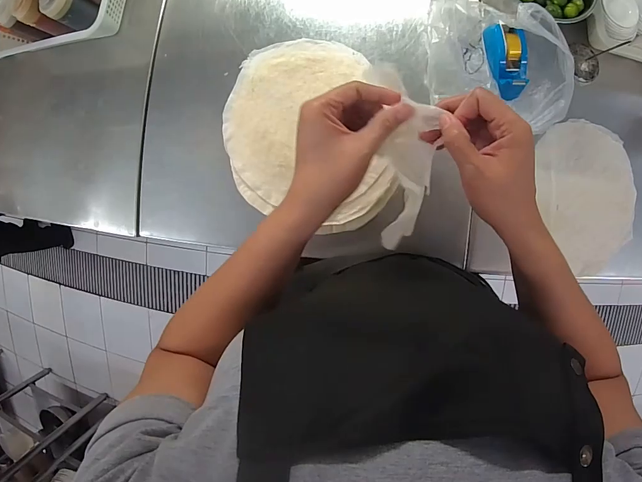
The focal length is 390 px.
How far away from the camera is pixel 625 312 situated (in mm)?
1482

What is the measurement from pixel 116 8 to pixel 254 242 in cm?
56.5

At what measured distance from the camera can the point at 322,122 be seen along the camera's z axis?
0.309 meters

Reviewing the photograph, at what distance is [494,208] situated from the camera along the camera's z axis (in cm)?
28.9

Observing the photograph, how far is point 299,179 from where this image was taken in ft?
1.055

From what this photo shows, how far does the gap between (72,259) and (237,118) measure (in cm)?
169.1

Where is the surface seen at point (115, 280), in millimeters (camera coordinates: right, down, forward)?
(-987, 205, 1678)

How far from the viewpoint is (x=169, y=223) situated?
0.630 meters

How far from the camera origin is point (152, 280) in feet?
5.381

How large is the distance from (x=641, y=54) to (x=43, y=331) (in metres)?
2.818

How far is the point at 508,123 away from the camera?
268 mm

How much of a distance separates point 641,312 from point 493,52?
1817 mm

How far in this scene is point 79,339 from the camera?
1808 mm

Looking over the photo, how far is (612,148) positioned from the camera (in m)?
0.499

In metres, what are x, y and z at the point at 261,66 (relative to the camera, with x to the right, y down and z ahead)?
(-0.092, -0.256, 0.532)

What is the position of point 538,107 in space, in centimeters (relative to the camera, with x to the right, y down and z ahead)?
(31.9, -19.2, 48.1)

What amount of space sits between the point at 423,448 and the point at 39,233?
207.9cm

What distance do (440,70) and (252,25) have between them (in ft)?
1.026
